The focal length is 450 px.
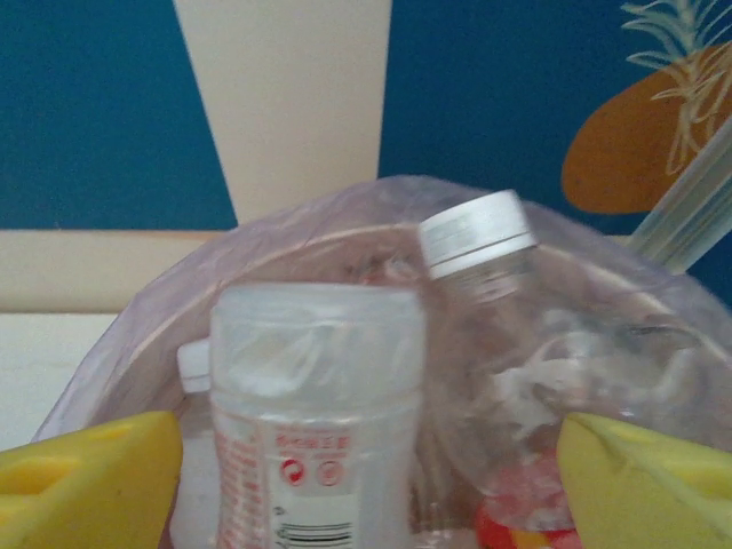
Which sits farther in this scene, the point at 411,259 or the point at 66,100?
the point at 66,100

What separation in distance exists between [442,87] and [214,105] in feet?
0.510

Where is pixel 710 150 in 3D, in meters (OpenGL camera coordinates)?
(0.268, 0.096, -0.344)

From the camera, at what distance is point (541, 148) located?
344mm

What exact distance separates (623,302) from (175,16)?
11.05 inches

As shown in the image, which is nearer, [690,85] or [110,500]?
[110,500]

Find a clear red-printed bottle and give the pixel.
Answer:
[315,389]

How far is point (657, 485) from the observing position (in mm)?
64

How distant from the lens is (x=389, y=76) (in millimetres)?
292

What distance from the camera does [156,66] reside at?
28.3cm

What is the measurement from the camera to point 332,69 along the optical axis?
0.942ft

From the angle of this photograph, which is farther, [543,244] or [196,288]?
[543,244]

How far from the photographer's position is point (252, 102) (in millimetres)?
306

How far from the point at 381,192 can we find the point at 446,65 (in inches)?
5.63

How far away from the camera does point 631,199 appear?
15.49 inches

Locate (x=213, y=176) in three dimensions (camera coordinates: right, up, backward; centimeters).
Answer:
(-12.1, 7.9, -36.2)

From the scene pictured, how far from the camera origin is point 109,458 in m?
0.071

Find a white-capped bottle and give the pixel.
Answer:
[480, 246]

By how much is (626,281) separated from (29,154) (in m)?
0.405
